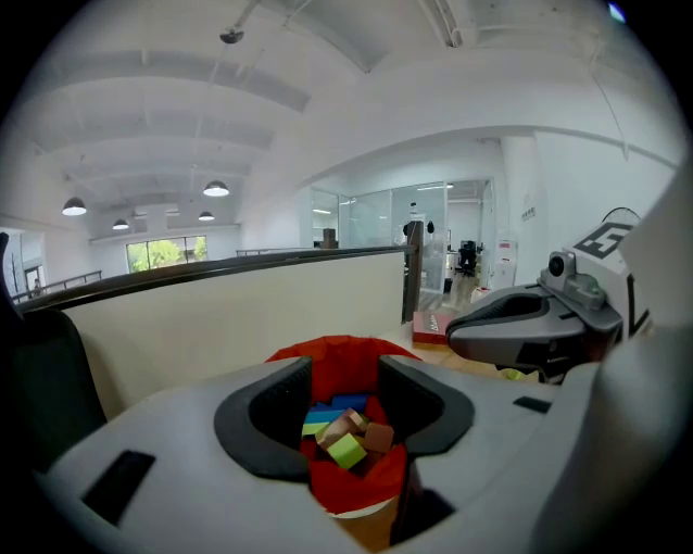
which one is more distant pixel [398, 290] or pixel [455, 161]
Pixel [455, 161] is farther.
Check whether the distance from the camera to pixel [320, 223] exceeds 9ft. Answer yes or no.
Yes
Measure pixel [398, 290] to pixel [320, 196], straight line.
Looks like 11.5ft.
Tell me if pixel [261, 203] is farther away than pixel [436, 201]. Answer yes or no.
Yes
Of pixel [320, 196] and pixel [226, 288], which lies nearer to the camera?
The closer one is pixel [226, 288].
